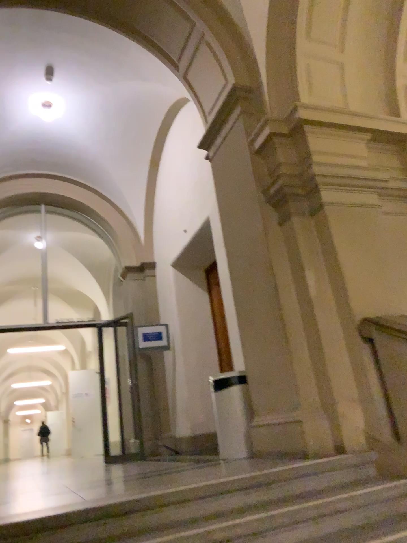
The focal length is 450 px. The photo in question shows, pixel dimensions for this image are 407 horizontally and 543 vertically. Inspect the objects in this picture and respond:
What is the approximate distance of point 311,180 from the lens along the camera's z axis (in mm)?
3477

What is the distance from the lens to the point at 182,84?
188 inches

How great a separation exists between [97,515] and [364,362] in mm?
1883

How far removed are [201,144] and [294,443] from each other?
9.72ft

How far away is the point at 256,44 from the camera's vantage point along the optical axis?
3.95 meters

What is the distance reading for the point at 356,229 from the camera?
343 centimetres

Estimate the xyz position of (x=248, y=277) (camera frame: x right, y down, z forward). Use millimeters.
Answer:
(385, 103, 3822)

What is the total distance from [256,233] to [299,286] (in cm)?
60

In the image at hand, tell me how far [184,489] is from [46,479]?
1.11 metres

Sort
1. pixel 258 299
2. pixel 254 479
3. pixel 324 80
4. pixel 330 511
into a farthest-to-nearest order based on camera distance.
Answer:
1. pixel 324 80
2. pixel 258 299
3. pixel 254 479
4. pixel 330 511

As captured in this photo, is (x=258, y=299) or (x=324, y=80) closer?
(x=258, y=299)

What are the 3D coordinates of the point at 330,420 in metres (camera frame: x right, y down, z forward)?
(0.86, 1.03, 3.03)

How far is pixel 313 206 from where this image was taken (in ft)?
11.4

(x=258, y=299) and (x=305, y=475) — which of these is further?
(x=258, y=299)

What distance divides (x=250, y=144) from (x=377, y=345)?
6.44 feet

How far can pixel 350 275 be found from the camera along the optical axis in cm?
325

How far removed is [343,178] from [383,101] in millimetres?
1257

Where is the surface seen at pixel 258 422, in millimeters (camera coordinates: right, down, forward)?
(447, 1245, 3596)

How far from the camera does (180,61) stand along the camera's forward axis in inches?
183

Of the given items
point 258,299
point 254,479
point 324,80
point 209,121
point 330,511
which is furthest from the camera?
point 209,121

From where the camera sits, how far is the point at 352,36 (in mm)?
4027

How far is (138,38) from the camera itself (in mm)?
4848
